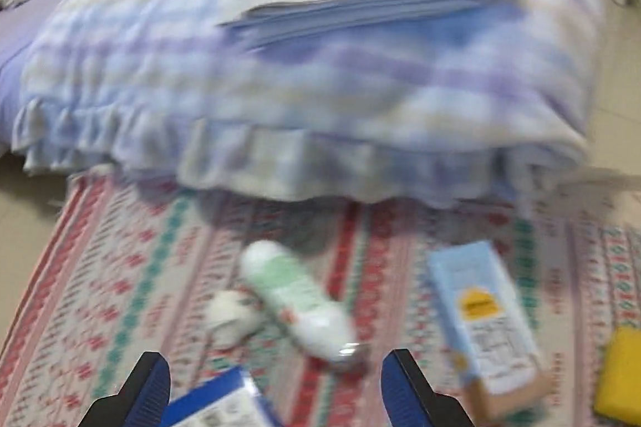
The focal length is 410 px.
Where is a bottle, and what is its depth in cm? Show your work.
Location: (318, 322)
Edges: (281, 323), (320, 289)
Size in pixels = √((320 - 281)² + (323 - 289)²) = 52 px
Real size ≈ 3.6 cm
Distance = focal length · real size / size in pixels = 410 · 3.6 / 52 = 28.4 cm
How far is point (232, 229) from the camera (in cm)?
37.2
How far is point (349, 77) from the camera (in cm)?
27.0
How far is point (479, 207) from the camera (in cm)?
32.8
